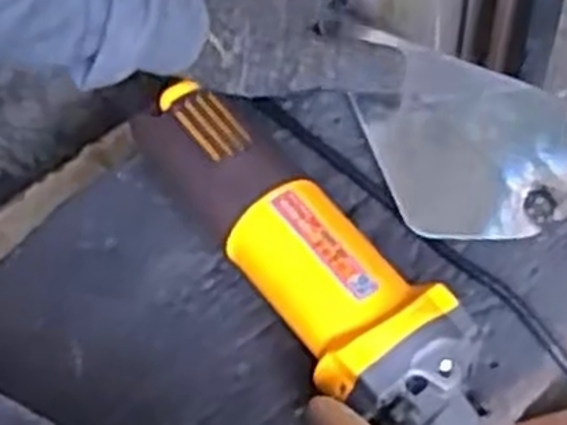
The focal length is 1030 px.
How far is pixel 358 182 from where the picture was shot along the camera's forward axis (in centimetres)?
57.9

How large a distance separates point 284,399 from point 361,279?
0.09 m

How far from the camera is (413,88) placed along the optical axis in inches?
23.48

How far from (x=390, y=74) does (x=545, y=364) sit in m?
0.18

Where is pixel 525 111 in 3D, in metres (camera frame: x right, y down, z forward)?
(0.140, -0.059, 0.590)

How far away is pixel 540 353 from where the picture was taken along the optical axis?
52.7 cm

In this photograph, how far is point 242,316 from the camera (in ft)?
1.82

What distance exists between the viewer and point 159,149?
55.4 cm

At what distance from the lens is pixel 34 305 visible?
56.0 centimetres

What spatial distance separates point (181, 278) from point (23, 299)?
0.272ft

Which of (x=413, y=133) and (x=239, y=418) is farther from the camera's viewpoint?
(x=413, y=133)

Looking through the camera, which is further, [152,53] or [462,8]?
[462,8]

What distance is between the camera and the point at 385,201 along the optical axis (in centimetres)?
56.7

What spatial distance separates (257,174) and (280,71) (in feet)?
0.20

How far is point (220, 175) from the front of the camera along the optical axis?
530mm

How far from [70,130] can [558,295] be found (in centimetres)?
65.3

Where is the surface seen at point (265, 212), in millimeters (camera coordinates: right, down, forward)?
(-8, 0, 513)

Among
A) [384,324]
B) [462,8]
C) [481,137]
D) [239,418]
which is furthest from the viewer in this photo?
[462,8]

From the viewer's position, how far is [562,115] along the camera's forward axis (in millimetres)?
588

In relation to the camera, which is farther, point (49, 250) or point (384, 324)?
point (49, 250)

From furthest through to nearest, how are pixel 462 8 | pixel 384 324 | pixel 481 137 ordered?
pixel 462 8 > pixel 481 137 > pixel 384 324

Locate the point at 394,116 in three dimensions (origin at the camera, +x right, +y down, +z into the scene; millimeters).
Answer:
(64, -55, 595)

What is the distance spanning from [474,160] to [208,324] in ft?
0.57
